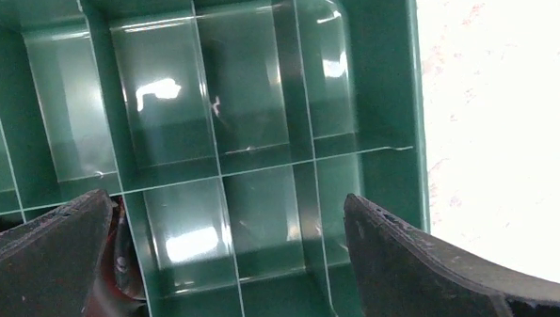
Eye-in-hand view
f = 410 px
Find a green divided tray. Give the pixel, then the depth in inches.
x=401, y=68, 9.9 inches

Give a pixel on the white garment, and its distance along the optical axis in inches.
Not visible.

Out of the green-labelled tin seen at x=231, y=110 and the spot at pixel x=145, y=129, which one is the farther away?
Not in view.

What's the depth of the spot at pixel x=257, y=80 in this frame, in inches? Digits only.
12.0

